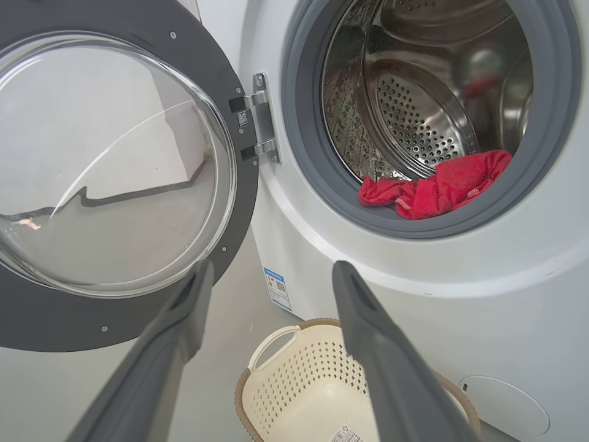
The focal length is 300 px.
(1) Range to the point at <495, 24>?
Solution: 0.541 metres or so.
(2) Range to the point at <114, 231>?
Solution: 0.377 metres or so.
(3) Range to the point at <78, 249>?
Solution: 0.346 metres or so.
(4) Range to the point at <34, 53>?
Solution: 0.286 metres or so.
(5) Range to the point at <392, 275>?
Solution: 0.460 metres or so.
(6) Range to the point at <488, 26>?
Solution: 0.548 metres or so.
